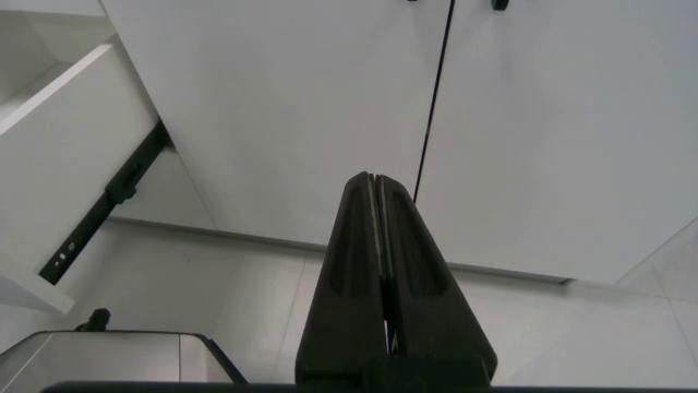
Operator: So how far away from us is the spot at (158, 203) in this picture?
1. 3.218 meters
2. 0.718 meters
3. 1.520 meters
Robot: 2
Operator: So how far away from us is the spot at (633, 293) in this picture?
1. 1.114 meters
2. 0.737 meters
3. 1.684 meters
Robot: 2
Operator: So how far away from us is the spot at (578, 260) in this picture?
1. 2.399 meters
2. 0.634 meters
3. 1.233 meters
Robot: 2
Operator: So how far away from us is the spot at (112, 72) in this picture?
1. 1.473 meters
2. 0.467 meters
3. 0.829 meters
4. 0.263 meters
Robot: 2
